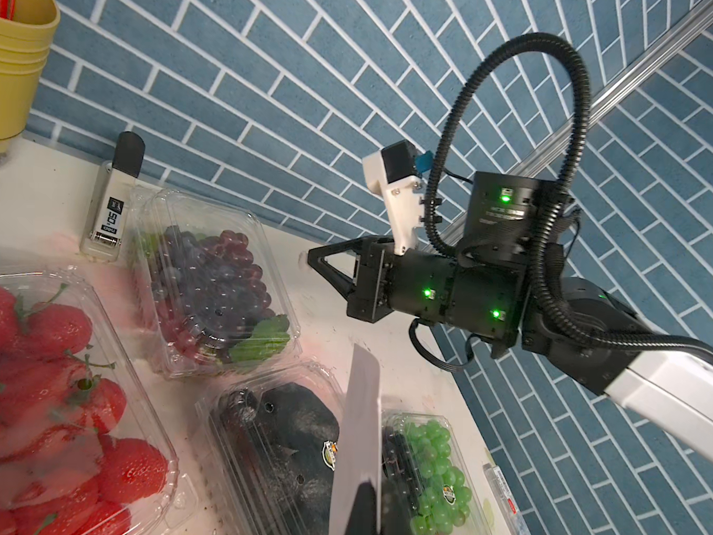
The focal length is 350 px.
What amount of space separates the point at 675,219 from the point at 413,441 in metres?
0.578

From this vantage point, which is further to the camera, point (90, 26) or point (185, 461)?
point (90, 26)

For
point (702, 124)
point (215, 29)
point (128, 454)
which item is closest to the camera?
point (128, 454)

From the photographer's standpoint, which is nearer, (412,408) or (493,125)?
(412,408)

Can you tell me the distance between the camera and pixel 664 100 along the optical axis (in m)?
0.630

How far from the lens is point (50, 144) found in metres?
0.443

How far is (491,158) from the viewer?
0.743 metres

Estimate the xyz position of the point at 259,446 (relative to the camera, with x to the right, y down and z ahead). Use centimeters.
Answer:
(-7.8, 13.9, 28.9)

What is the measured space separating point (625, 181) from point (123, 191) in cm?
80.5

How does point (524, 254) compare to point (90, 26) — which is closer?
point (524, 254)

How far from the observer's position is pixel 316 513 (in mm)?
288

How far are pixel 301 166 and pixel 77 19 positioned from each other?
305mm

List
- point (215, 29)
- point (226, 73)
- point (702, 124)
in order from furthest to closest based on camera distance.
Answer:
point (702, 124) → point (226, 73) → point (215, 29)

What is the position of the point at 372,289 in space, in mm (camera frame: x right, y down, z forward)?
(13, 18, 282)

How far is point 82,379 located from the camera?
0.254 metres

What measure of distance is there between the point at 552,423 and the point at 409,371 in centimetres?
30.5

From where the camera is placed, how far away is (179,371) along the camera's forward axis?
30.8 centimetres

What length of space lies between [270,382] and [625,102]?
2.637 feet

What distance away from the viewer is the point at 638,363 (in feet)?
0.724

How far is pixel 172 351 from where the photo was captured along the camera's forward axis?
0.308 m

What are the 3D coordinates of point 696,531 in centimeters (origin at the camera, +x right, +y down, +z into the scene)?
(53.4, 38.5, 50.2)

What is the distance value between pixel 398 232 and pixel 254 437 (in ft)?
0.650

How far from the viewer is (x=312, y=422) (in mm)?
359
